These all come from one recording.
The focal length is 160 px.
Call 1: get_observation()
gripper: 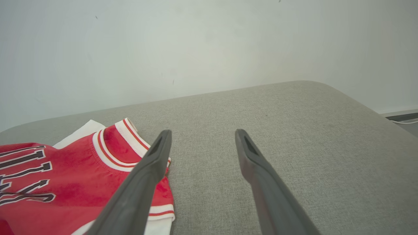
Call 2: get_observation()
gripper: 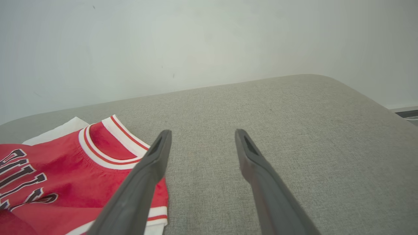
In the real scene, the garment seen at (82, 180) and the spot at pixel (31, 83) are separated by 65.6cm, point to point.
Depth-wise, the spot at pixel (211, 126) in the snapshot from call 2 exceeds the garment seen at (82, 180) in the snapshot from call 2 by 7.2cm.
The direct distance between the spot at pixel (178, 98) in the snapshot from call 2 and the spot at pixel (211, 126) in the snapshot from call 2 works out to 14.5cm.
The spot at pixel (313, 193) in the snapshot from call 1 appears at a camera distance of 17.0cm.
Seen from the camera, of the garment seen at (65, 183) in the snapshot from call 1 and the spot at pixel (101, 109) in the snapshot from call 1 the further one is the spot at pixel (101, 109) in the snapshot from call 1.
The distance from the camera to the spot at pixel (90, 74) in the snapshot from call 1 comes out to 54.5cm.
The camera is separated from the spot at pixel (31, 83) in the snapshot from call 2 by 55.6cm.
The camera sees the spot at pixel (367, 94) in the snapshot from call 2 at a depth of 58.1cm.
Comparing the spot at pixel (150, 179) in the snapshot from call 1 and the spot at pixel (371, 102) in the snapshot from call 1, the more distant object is the spot at pixel (371, 102) in the snapshot from call 1.
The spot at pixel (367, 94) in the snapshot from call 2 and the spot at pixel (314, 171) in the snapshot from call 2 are 64.6cm apart.
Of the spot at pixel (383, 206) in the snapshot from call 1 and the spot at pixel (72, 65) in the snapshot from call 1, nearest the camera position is the spot at pixel (383, 206) in the snapshot from call 1.
